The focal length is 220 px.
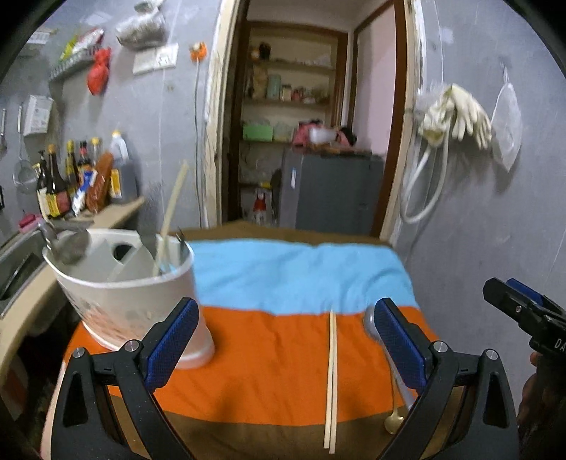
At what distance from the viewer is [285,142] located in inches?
70.05

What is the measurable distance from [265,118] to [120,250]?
189.5 cm

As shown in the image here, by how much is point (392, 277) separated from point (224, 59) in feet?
2.508

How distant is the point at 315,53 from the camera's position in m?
1.454

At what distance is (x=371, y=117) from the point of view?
1226 millimetres

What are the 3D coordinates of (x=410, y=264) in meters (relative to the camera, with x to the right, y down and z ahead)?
(0.560, 0.113, 0.847)

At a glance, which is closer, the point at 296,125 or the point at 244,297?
the point at 244,297

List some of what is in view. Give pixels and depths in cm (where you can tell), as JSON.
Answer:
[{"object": "grey cabinet", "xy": [329, 190], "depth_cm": 109.6}, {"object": "white utensil caddy", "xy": [127, 300], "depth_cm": 12.4}, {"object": "sink", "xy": [21, 261]}]

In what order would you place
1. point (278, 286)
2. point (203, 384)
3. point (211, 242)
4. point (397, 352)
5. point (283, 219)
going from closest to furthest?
point (397, 352) → point (203, 384) → point (278, 286) → point (211, 242) → point (283, 219)

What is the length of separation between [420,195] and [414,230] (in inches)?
6.20

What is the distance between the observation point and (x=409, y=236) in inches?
32.34

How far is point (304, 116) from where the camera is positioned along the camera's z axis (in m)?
1.751

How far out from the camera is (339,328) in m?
0.259

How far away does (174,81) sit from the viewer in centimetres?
49.3

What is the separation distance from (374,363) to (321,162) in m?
0.969

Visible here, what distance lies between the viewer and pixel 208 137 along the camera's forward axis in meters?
0.611

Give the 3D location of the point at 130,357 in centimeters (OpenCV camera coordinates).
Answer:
(-5.5, 4.3, 5.4)

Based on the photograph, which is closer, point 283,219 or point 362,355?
point 362,355
